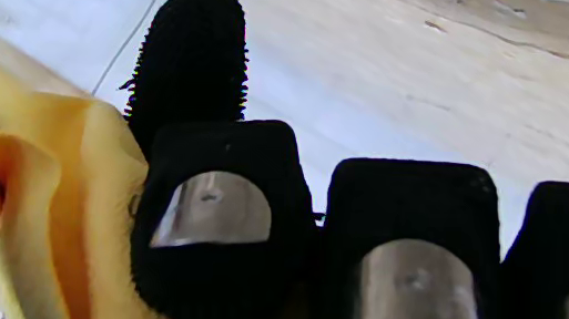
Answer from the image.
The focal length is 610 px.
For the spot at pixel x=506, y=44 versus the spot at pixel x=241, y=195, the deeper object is the spot at pixel x=506, y=44.
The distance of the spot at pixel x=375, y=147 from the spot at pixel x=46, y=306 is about 421 mm.
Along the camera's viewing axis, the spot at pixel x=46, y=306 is 95 mm out.
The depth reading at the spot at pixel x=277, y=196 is 94 mm.
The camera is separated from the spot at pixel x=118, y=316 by 90 mm.
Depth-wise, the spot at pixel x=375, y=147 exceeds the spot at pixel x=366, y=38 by 251 mm.
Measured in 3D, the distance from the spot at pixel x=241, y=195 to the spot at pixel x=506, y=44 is 101 mm.
